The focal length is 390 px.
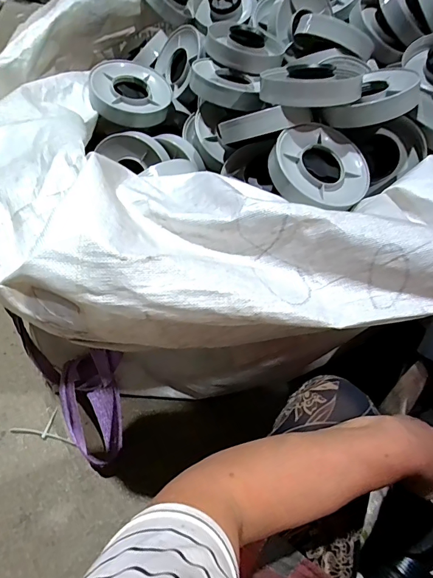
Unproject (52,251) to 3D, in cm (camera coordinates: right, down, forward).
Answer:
(-16.0, -3.7, 38.0)

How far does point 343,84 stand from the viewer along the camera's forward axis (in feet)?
2.001

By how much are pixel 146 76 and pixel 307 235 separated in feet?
1.901

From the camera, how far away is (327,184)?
1.936 ft

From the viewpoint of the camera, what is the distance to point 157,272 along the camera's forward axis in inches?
15.11

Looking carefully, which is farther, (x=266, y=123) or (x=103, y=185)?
(x=266, y=123)

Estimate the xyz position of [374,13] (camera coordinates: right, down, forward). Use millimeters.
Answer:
(345, -602, 850)

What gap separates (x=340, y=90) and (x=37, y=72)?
0.612 meters

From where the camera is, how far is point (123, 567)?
196mm

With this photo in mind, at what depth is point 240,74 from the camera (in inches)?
29.72

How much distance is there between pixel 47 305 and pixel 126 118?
483mm

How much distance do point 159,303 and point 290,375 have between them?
48.6 cm

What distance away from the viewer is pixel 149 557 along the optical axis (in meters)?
0.203

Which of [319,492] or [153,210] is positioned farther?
[153,210]

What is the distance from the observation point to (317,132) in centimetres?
63.1

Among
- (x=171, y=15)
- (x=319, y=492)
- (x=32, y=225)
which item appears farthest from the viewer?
(x=171, y=15)

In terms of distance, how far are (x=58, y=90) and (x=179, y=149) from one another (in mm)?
261

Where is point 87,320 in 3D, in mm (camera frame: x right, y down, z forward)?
(-139, 34, 420)

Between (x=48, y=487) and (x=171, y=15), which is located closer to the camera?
(x=48, y=487)

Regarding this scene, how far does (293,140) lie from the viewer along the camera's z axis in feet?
2.020

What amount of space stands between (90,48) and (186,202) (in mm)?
731

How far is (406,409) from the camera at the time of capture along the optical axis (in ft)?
1.996

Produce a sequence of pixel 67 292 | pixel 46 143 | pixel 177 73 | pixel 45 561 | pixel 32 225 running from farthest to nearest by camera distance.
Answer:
pixel 177 73
pixel 45 561
pixel 46 143
pixel 32 225
pixel 67 292
